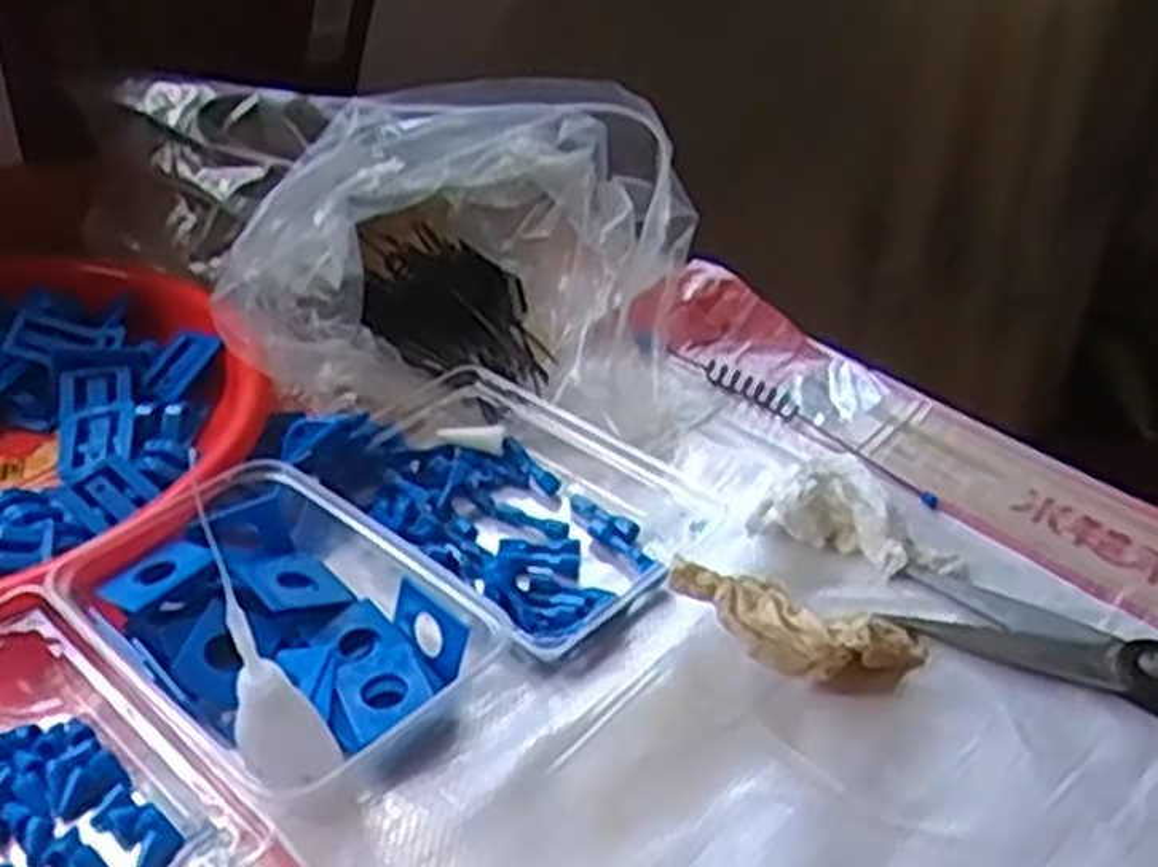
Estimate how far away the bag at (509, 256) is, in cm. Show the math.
Endpoints: (220, 268), (682, 265)
Actual span: about 24.4 cm
Apparent span = sqrt((682 - 220)^2 + (268 - 265)^2) = 462 px
Focal length: about 1190 px
Distance = focal length * actual span / apparent span = 1190 * 24.4 / 462 = 62.8 cm
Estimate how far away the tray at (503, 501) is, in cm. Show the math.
Endpoints: (298, 418), (583, 641)
Actual span: about 16.3 cm
Apparent span = sqrt((583 - 298)^2 + (641 - 418)^2) = 362 px
Distance = focal length * actual span / apparent span = 1190 * 16.3 / 362 = 53.6 cm
